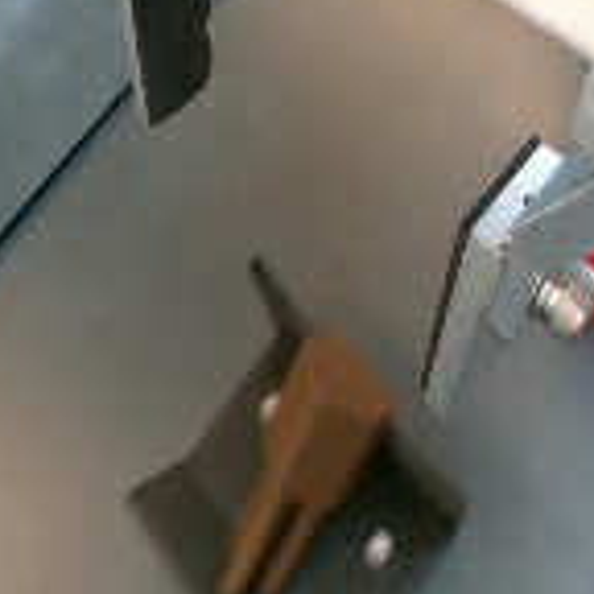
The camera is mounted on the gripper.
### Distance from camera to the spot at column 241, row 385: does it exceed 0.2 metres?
Yes

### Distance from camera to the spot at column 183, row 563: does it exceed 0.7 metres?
No

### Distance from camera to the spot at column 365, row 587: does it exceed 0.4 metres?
No

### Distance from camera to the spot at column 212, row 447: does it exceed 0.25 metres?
Yes

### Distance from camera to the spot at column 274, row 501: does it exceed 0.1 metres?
Yes

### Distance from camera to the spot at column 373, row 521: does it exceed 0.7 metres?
No

